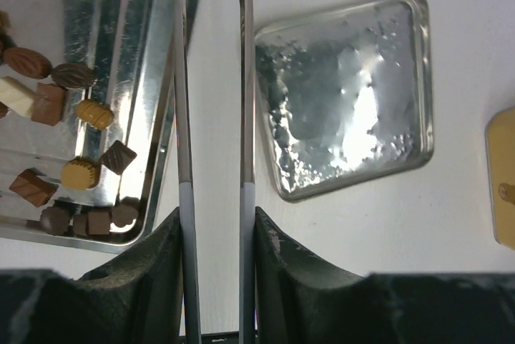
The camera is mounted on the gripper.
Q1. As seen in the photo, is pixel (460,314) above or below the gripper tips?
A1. below

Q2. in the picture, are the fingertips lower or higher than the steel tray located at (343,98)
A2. lower

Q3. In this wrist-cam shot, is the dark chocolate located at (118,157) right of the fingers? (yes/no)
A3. no

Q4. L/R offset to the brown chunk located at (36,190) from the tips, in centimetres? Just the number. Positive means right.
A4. -17.7

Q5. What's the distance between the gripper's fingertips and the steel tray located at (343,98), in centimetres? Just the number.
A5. 23.7

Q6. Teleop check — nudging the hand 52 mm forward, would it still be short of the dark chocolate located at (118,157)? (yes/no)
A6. yes

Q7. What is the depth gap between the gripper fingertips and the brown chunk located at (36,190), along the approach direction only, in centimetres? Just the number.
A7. 9.5

